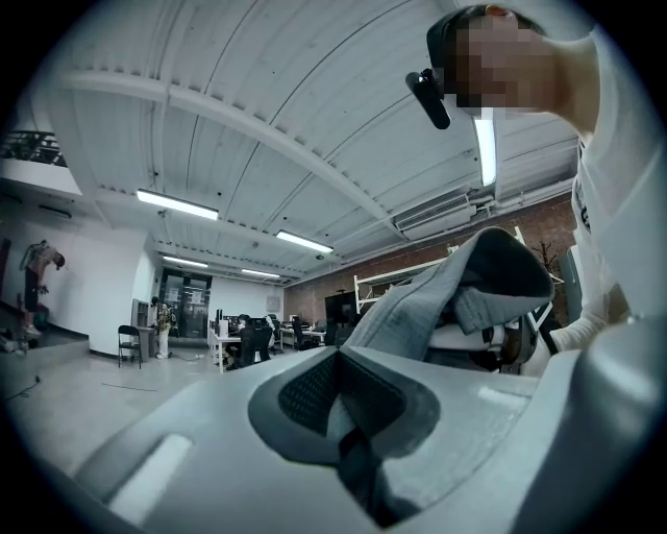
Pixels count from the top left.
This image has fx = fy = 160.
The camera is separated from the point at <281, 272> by 201.1 in.
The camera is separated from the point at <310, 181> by 77.9 in.
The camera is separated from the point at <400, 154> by 62.3 in.
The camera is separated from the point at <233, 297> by 194.4 in.
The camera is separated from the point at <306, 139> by 54.7 in.
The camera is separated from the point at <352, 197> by 81.6 in.
